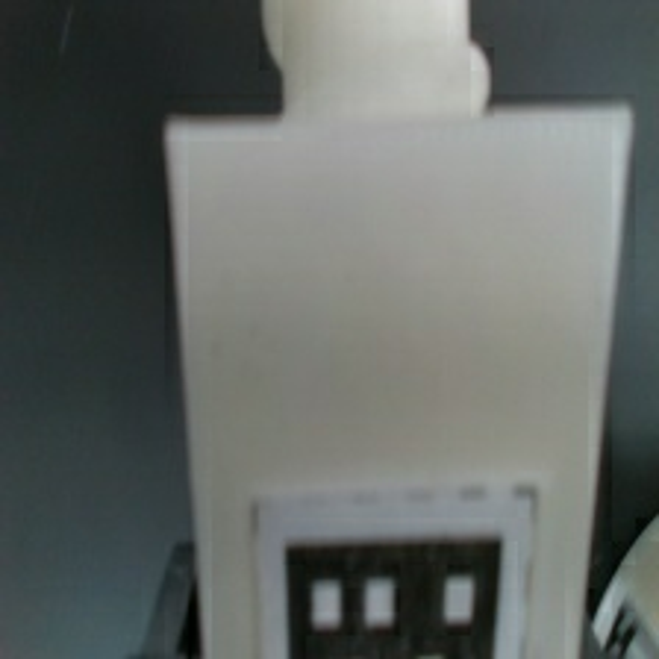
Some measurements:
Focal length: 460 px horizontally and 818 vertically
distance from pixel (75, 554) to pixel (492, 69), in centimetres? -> 14.8 centimetres.
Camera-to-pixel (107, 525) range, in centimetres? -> 14.3 centimetres.
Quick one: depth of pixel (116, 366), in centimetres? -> 13.4 centimetres.
